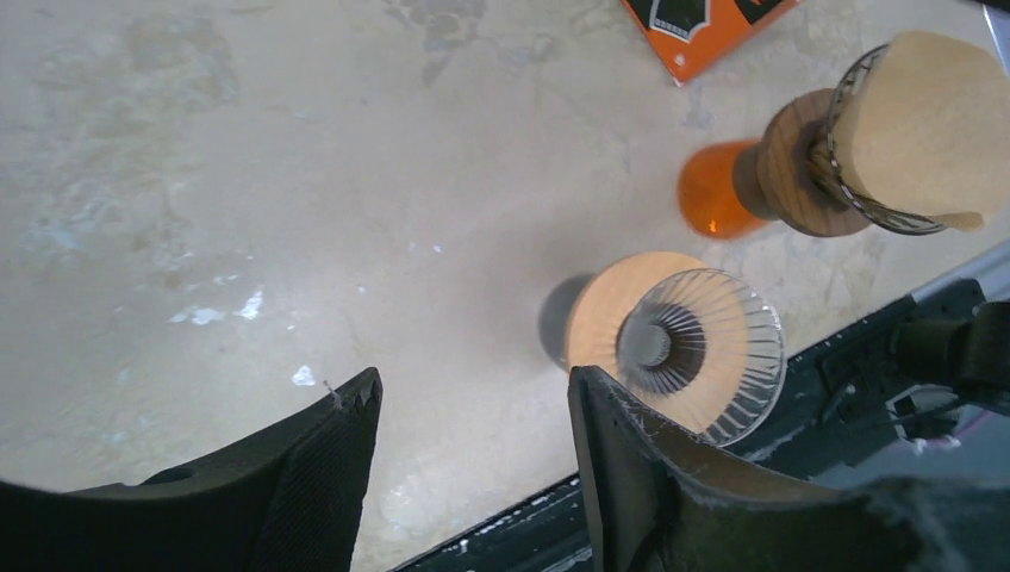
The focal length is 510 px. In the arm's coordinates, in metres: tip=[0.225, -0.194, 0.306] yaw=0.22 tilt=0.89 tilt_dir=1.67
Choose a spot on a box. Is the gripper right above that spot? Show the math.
Box: pixel (692, 29)
Where the gripper would land: (447, 336)
Offset right in the image ≈ 0.194 m
Offset up in the image ≈ 0.256 m
Image right, in the arm's axes = (cos(yaw), sin(yaw)) = (cos(0.22), sin(0.22)) = (0.976, 0.218)
Image up, in the arm's axes = (-sin(yaw), cos(yaw)) = (-0.218, 0.976)
Move = offset right × image right + offset up × image up = 0.194 × (0.976, 0.218) + 0.256 × (-0.218, 0.976) = (0.134, 0.292) m
Goal = tip + move = (0.225, -0.194) + (0.134, 0.292) = (0.359, 0.098) m
Length of the move = √(0.134² + 0.292²) = 0.321 m
Lined up (within 0.02 m)? 0.321 ≥ 0.02, so no
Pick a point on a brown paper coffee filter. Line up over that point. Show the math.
Brown paper coffee filter: pixel (920, 131)
Where the gripper would land: (447, 336)
Offset right in the image ≈ 0.237 m
Offset up in the image ≈ 0.116 m
Image right, in the arm's axes = (cos(yaw), sin(yaw)) = (cos(0.22), sin(0.22)) = (0.976, 0.218)
Image up, in the arm's axes = (-sin(yaw), cos(yaw)) = (-0.218, 0.976)
Move = offset right × image right + offset up × image up = 0.237 × (0.976, 0.218) + 0.116 × (-0.218, 0.976) = (0.206, 0.165) m
Goal = tip + move = (0.225, -0.194) + (0.206, 0.165) = (0.431, -0.029) m
Length of the move = √(0.206² + 0.165²) = 0.264 m
Already lined up (within 0.02 m)? 0.264 ≥ 0.02, so no
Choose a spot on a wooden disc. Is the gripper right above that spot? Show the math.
Wooden disc: pixel (800, 203)
Where the gripper would land: (447, 336)
Offset right in the image ≈ 0.226 m
Offset up in the image ≈ 0.094 m
Image right, in the arm's axes = (cos(yaw), sin(yaw)) = (cos(0.22), sin(0.22)) = (0.976, 0.218)
Image up, in the arm's axes = (-sin(yaw), cos(yaw)) = (-0.218, 0.976)
Move = offset right × image right + offset up × image up = 0.226 × (0.976, 0.218) + 0.094 × (-0.218, 0.976) = (0.200, 0.141) m
Goal = tip + move = (0.225, -0.194) + (0.200, 0.141) = (0.425, -0.053) m
Length of the move = √(0.200² + 0.141²) = 0.245 m
Lined up (within 0.02 m)? 0.245 ≥ 0.02, so no
